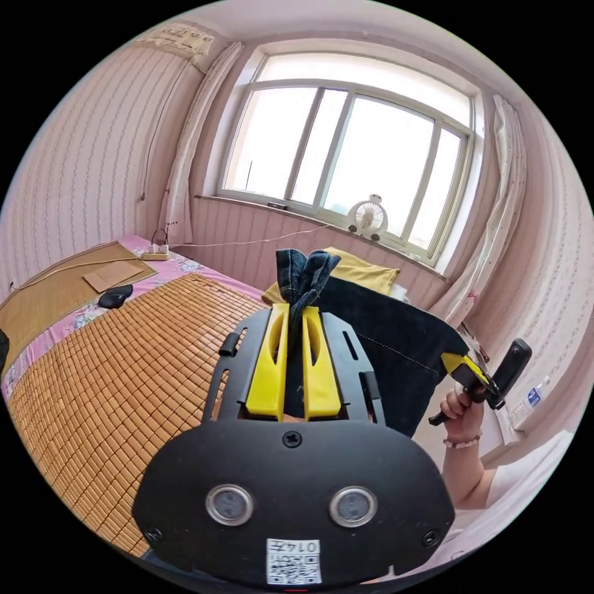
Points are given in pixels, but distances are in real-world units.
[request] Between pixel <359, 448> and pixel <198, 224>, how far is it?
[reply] ~208.2 cm.
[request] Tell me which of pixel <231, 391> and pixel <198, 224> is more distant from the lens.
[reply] Pixel <198, 224>.
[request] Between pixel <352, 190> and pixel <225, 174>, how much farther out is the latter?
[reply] ~23.1 cm.
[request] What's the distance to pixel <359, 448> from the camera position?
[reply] ~4.2 cm.
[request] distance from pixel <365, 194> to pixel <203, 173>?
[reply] ~148.7 cm.
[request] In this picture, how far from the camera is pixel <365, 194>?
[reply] ~110.3 cm.
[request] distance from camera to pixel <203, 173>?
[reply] ~124.7 cm.
